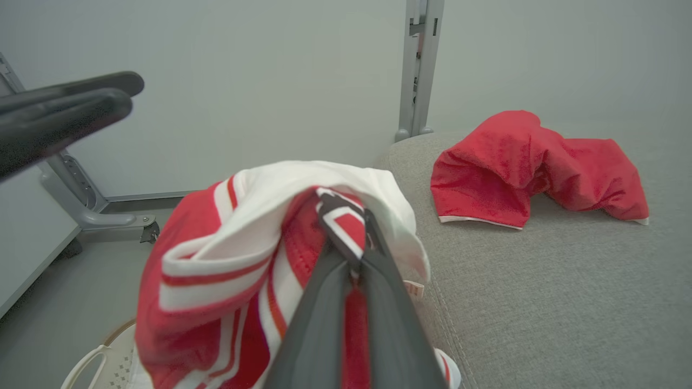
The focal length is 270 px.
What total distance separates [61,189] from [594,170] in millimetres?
1013

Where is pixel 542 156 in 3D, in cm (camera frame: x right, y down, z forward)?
(17.0, -3.2, 22.4)

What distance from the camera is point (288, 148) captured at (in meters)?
0.73

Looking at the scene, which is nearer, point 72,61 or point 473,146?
point 473,146

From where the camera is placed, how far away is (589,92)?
668 millimetres

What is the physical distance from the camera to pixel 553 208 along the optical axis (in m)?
0.27

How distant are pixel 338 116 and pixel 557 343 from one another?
2.021 feet

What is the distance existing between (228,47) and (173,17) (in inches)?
4.53

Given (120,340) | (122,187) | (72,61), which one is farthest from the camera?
(122,187)

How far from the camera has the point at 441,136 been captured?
0.44 m

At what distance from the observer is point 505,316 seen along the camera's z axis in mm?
204

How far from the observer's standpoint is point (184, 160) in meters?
0.73

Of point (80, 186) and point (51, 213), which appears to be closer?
point (51, 213)

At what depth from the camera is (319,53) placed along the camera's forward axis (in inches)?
23.48

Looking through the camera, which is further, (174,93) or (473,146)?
(174,93)

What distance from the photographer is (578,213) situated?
261 millimetres

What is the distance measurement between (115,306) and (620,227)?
885mm

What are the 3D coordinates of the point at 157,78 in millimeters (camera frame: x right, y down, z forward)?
(-435, -268, 601)

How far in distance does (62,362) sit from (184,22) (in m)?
0.73

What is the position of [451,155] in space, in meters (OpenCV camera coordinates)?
(0.111, -0.040, 0.277)

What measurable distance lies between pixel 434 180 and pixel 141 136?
2.455 feet

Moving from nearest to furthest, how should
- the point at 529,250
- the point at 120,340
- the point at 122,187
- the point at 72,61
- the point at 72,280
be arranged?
the point at 529,250 → the point at 120,340 → the point at 72,61 → the point at 72,280 → the point at 122,187

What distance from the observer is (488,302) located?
0.709 feet
